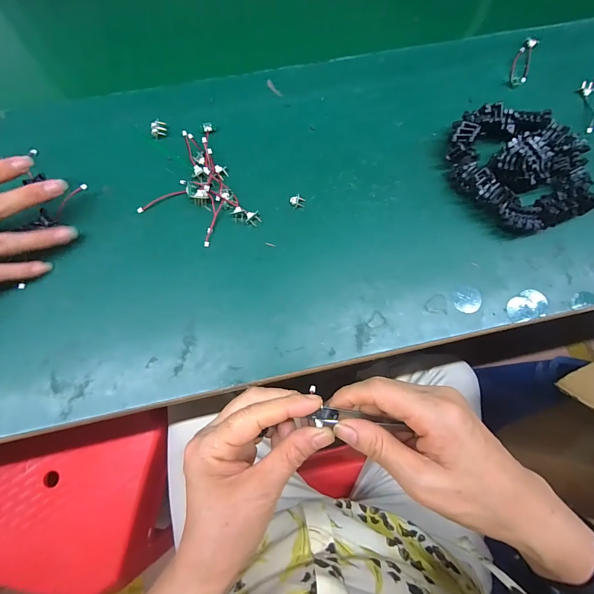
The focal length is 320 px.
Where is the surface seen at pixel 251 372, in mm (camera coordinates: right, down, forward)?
(-42, 69, 292)

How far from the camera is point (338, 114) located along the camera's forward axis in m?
0.359

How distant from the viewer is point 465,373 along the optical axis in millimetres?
599

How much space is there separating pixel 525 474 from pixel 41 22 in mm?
2462

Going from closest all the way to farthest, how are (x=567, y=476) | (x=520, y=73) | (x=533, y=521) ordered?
(x=533, y=521) < (x=520, y=73) < (x=567, y=476)

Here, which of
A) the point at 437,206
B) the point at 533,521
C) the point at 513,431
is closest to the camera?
the point at 533,521

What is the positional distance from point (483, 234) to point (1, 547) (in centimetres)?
77.0

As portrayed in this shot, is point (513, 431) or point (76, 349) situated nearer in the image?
point (76, 349)

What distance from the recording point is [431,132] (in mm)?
363

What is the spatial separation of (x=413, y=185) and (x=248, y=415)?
11.22 inches

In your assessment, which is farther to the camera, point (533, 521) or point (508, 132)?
point (508, 132)

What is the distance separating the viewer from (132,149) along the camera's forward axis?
1.145 feet

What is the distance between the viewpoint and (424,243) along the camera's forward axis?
32.4cm

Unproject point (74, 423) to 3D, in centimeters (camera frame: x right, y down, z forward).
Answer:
(-19.3, 10.9, 27.8)

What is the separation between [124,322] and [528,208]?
39.8cm

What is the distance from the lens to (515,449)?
0.541 m

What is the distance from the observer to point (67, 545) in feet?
1.571

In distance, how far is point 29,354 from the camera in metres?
0.291

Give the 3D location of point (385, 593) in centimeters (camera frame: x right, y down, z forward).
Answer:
(7.2, 24.2, 26.2)

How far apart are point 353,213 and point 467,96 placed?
21.1 cm

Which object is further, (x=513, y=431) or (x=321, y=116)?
(x=513, y=431)

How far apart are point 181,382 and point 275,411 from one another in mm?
113

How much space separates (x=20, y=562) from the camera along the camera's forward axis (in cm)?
46.2
